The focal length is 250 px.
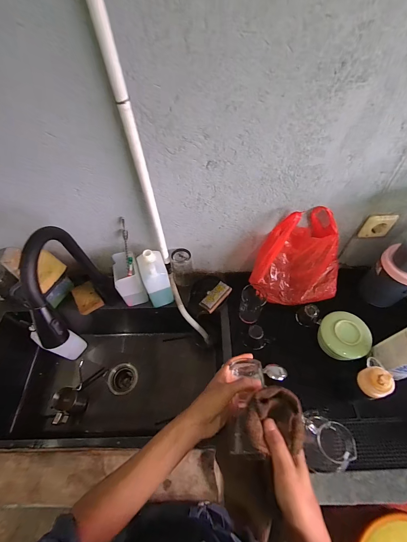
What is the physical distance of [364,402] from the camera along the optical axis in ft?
2.115

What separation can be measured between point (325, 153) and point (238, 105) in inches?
8.27

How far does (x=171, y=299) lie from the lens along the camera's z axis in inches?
32.22

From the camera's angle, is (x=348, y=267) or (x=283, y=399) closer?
(x=283, y=399)

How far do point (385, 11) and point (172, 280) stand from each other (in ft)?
2.307

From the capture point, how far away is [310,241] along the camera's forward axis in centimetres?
68.4

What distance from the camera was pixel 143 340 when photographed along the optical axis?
3.552 feet

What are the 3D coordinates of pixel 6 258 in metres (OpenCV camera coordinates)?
(-0.591, -0.039, 0.749)

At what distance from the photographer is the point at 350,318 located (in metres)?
0.706

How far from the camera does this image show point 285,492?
32.5 cm

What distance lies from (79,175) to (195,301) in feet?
1.585

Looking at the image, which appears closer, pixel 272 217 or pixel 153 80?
pixel 153 80

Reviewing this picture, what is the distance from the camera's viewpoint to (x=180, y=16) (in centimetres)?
33.9

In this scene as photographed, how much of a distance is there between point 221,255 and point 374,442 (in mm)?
619

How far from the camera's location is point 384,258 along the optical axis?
2.313 ft

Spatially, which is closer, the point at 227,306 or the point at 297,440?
the point at 297,440

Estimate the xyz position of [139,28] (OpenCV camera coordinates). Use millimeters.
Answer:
(-90, -340, 349)

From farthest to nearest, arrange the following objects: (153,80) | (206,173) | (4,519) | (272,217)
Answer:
(4,519), (272,217), (206,173), (153,80)

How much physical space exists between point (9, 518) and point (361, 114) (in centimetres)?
214.8

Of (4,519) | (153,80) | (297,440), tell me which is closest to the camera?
(297,440)

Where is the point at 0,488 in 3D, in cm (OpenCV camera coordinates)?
(-47.8, 51.2, 58.7)

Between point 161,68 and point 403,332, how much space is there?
72.2 cm

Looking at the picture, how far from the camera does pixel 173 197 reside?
0.605 metres
